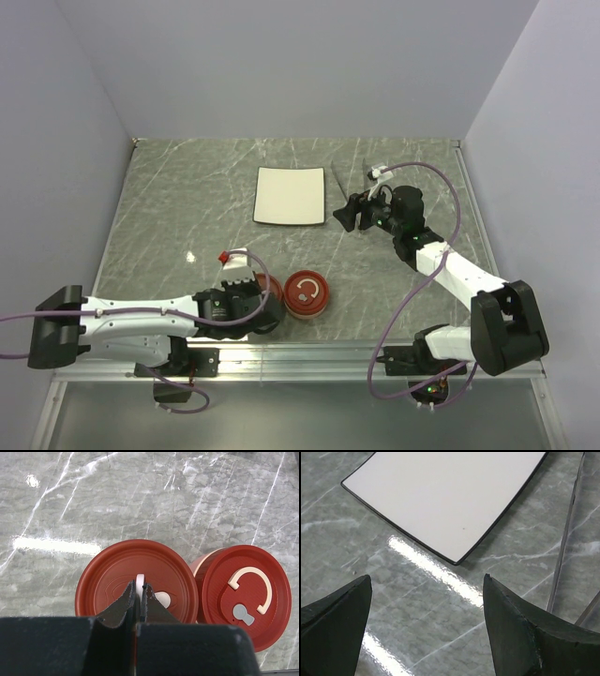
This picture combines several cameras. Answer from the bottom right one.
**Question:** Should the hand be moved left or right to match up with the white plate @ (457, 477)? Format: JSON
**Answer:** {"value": "right"}

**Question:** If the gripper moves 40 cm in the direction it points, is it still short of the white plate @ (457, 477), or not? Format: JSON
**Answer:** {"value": false}

